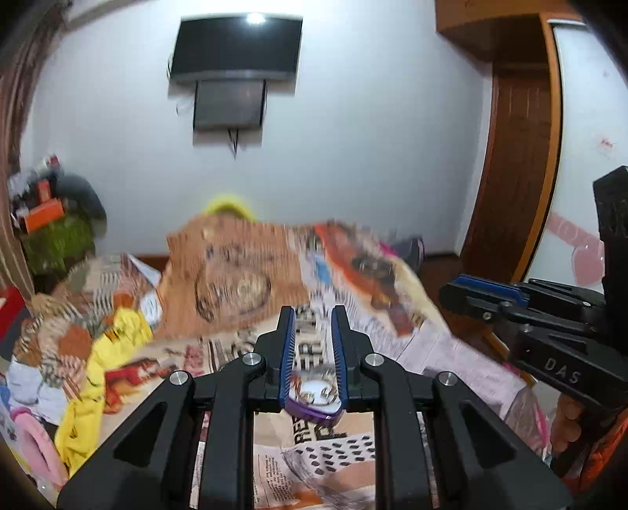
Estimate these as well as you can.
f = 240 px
If you measured from the camera, would pixel column 169, row 135 or pixel column 253, row 257 be closer? -> pixel column 253, row 257
Quick one: depth of pixel column 305, row 56, in centimeters? -> 109.6 centimeters
Pixel column 168, row 142 vs pixel column 377, row 241, which is nearer the lens? -> pixel column 377, row 241
Report the depth value at pixel column 389, row 119. In centimeters, please. -> 141.1 centimeters
Distance between pixel column 377, row 241 and pixel column 267, row 436 please
In centimeters, please. -> 79.5 centimeters
Estimate the distance between the camera and pixel column 267, row 436. In centimeters, please. -> 24.8 centimeters
How far from pixel column 305, row 56 is pixel column 253, row 257, in centimeters? -> 126.9 centimeters
